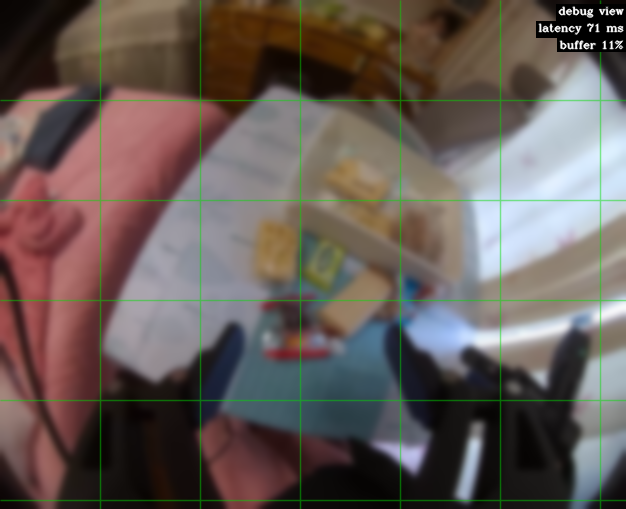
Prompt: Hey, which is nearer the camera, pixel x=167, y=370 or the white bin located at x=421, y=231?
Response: pixel x=167, y=370

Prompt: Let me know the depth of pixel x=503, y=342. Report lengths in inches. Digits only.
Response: 14.3

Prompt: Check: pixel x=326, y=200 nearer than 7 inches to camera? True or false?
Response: False

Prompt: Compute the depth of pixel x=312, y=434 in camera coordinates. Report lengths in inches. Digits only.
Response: 11.2

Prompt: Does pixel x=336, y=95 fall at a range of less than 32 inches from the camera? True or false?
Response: False

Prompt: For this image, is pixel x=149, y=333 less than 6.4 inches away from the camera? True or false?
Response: False

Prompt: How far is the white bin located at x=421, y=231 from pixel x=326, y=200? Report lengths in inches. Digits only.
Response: 6.7

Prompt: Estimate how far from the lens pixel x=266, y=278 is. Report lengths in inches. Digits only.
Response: 12.4

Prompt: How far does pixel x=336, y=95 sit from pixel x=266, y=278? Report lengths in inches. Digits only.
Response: 60.8

